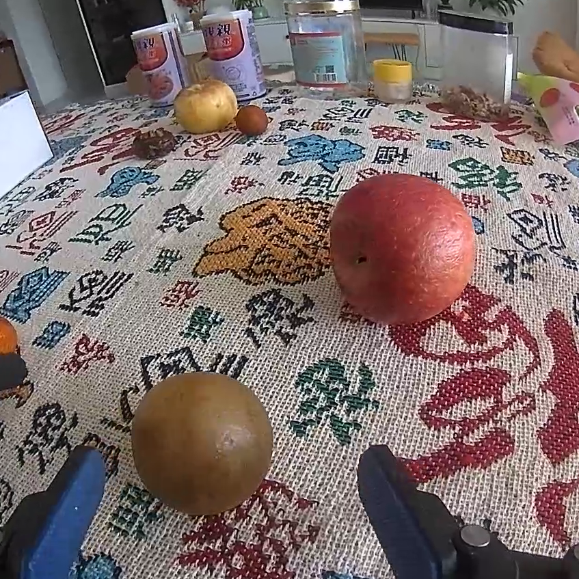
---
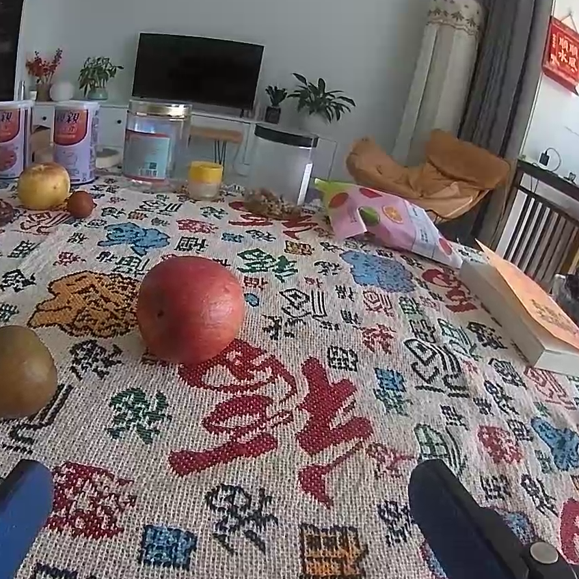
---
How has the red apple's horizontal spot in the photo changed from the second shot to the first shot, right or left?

right

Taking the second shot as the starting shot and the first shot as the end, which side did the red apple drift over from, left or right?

left

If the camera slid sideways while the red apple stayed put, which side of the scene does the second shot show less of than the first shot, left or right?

left

